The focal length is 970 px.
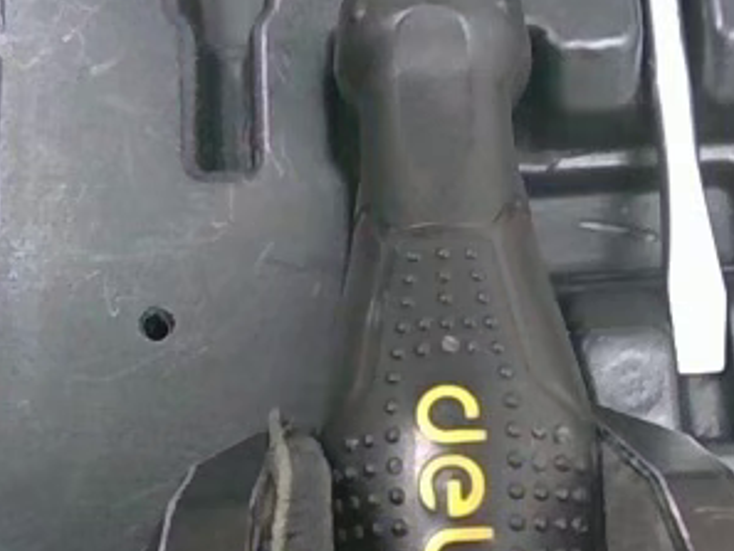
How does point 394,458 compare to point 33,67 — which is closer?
point 394,458

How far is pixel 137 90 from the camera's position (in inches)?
4.58

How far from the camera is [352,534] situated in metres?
0.078

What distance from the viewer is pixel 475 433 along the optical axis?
0.258 feet

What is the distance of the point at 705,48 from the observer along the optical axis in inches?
4.56

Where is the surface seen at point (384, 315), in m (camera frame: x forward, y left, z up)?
(0.082, -0.001, -0.003)

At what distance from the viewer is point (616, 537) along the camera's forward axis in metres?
0.079

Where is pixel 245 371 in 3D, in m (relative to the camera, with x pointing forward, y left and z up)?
(0.107, 0.013, -0.011)

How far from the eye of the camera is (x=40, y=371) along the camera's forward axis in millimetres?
108

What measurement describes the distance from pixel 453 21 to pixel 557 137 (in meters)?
0.035

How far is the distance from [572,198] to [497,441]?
4.9 cm

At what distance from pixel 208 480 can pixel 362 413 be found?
0.014 m

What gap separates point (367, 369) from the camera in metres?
0.081

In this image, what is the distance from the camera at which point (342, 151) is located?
0.113 metres

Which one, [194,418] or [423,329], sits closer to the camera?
[423,329]

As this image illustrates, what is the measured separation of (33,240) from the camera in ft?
0.365

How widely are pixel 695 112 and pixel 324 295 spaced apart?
0.161 feet

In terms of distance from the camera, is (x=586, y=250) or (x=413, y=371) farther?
(x=586, y=250)

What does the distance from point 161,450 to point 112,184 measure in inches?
1.23

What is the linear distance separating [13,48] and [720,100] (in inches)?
3.30

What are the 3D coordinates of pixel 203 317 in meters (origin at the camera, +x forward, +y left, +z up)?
(0.109, 0.018, -0.005)
